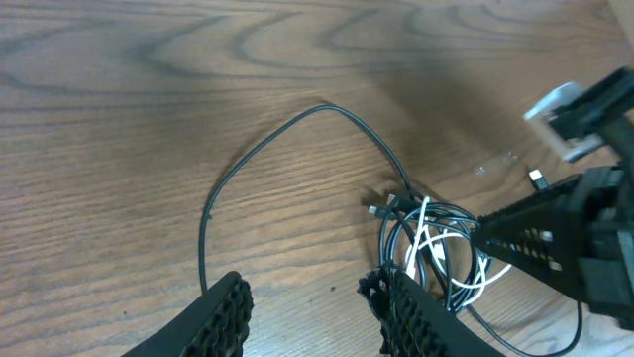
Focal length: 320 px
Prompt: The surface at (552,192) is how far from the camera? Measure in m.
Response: The depth is 0.217 m.

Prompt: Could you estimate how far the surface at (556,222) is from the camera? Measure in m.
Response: The camera is 0.187 m from the surface at (556,222).

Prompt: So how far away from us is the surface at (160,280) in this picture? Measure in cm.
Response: The surface at (160,280) sits about 25.7 cm away.

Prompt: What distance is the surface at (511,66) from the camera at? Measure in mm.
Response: That's 491 mm.

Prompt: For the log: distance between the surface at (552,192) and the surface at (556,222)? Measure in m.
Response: roughly 0.040 m

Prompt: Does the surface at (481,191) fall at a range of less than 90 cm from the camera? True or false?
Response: True

